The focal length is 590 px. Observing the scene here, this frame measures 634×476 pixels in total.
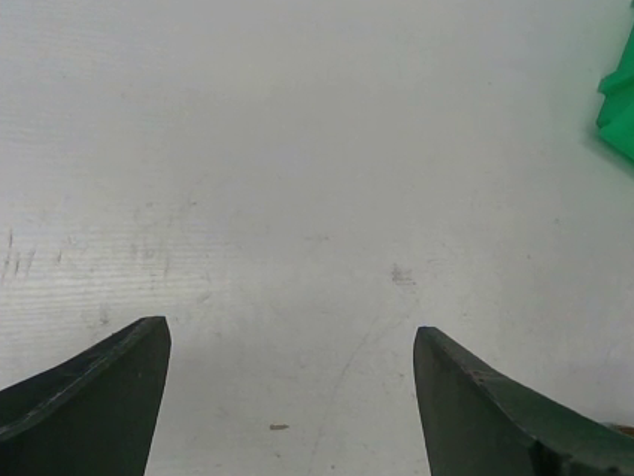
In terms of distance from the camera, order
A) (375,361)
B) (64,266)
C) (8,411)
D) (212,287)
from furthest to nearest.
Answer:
(375,361) > (212,287) > (64,266) > (8,411)

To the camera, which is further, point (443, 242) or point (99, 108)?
point (443, 242)

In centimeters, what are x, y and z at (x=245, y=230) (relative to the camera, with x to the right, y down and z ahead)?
(-4.5, -0.4, 37.2)

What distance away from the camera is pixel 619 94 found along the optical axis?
1.499 feet

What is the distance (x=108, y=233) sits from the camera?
1.130 ft

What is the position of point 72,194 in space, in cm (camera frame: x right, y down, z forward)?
(-14.3, -2.5, 34.1)

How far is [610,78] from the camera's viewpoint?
0.476m

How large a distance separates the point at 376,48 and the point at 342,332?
20.0 centimetres

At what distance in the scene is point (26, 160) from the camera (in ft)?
1.098

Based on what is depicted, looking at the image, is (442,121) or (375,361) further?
(442,121)

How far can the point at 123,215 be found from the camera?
34.8 centimetres

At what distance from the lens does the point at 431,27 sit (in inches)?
17.26

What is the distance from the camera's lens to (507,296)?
1.411ft

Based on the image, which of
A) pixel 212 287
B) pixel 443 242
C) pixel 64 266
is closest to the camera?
pixel 64 266

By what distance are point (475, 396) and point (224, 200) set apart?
29.1cm

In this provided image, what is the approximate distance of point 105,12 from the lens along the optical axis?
36.1 cm

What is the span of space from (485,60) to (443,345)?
37.4 cm

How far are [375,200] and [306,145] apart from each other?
0.060 metres

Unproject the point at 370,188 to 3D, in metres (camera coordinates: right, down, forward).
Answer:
(0.037, -0.033, 0.405)

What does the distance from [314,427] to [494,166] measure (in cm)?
23.1

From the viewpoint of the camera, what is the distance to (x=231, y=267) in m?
0.366

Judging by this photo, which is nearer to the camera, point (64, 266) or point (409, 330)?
point (64, 266)

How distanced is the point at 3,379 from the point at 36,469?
10.85 inches
